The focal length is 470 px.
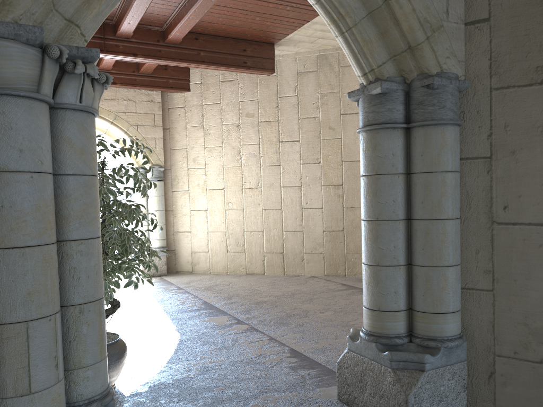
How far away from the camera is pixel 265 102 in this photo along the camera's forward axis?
23.5 ft

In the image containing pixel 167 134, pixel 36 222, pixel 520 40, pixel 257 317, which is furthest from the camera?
pixel 167 134

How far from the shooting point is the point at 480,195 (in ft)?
7.91

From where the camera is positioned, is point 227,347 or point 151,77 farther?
point 151,77

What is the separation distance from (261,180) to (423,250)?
508 centimetres

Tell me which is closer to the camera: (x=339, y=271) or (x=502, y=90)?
(x=502, y=90)

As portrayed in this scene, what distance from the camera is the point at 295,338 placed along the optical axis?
3951 millimetres

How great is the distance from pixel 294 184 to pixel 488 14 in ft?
15.9

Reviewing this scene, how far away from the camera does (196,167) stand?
7570mm

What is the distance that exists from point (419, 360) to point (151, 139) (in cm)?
609

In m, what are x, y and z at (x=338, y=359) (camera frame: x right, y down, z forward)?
(0.49, 0.98, 3.43)

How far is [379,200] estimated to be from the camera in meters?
2.37

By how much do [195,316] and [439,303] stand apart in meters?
3.04

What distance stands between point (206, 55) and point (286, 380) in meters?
4.51

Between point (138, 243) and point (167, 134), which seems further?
point (167, 134)

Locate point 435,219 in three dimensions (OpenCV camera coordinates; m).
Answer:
(0.80, -0.03, 2.30)

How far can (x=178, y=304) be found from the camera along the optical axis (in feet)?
17.8

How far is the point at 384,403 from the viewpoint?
237 cm

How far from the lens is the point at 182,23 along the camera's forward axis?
5.21 m

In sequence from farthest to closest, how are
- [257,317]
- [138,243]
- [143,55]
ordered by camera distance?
[143,55]
[257,317]
[138,243]

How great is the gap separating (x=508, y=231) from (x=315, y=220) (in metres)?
4.73

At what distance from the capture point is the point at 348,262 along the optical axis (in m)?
6.94

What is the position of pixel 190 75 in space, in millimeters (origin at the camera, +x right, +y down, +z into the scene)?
(-1300, -2394, 7501)
